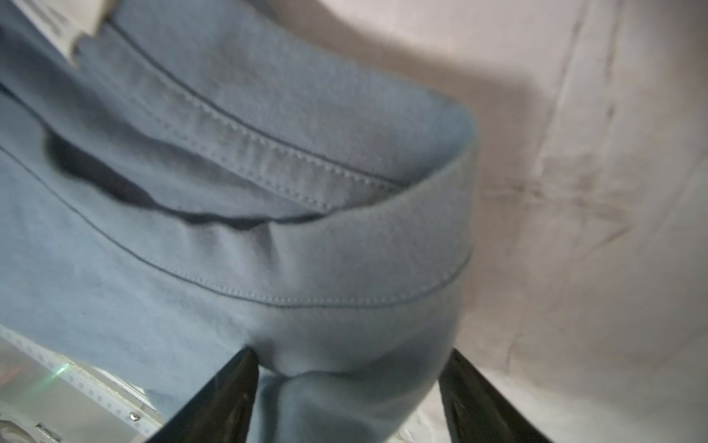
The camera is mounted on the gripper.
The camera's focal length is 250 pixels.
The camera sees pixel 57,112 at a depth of 2.5 inches.
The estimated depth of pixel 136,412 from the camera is 9.0 inches.
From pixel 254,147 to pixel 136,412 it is 11.8 inches.
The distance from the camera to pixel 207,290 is 3.5 inches.
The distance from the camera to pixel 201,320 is 3.8 inches.
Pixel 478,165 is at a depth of 2.6 inches.
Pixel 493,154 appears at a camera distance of 2.6 inches.
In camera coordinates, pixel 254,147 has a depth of 2.4 inches.
